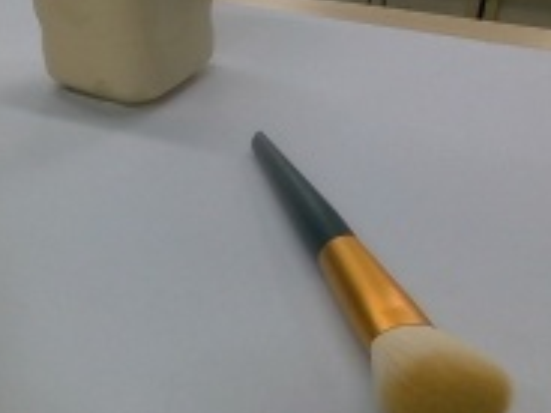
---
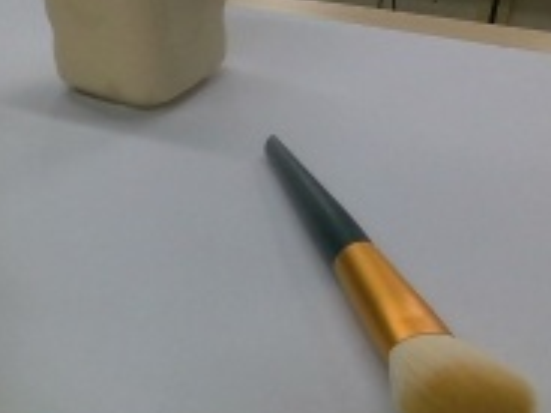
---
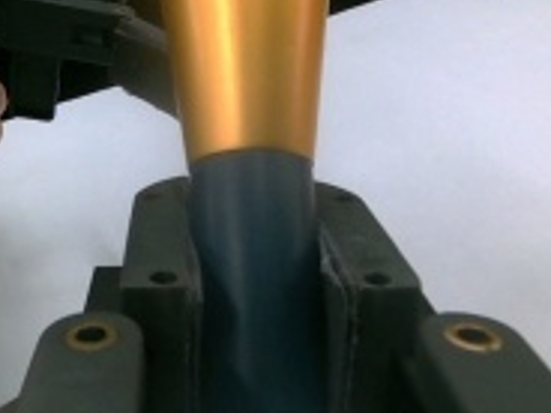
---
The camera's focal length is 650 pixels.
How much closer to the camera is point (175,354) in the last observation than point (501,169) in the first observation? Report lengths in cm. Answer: 24 centimetres
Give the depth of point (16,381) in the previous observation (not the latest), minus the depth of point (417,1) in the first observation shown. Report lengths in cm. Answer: -133 centimetres
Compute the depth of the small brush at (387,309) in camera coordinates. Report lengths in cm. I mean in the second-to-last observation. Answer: about 21 centimetres
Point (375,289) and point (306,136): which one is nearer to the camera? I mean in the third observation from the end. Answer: point (375,289)
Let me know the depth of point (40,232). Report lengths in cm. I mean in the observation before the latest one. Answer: about 26 centimetres
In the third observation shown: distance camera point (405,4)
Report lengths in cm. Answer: about 57 centimetres
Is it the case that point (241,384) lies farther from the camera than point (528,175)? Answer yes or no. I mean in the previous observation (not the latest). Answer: no
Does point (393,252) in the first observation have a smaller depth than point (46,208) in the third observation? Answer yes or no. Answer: yes
